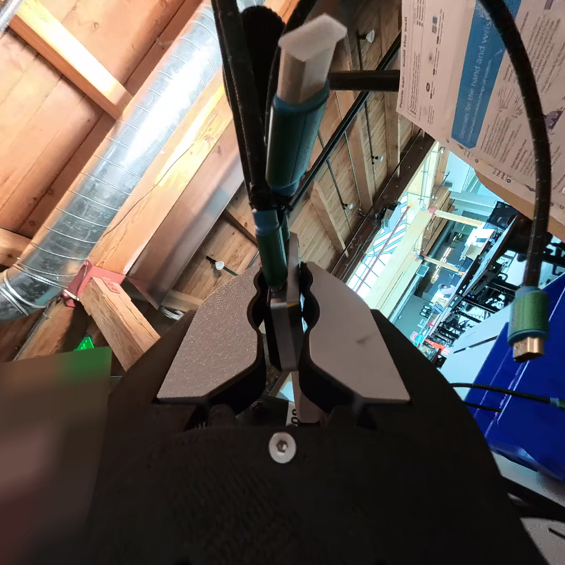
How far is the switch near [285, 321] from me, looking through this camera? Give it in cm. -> 10.7 centimetres
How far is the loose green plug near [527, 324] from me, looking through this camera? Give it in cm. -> 10.0 centimetres
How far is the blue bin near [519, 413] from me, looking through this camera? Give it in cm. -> 31.3 centimetres
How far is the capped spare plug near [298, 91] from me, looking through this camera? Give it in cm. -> 6.1 centimetres
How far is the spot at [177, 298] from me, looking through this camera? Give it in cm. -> 272.2 centimetres
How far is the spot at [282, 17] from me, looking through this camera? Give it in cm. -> 191.8 centimetres
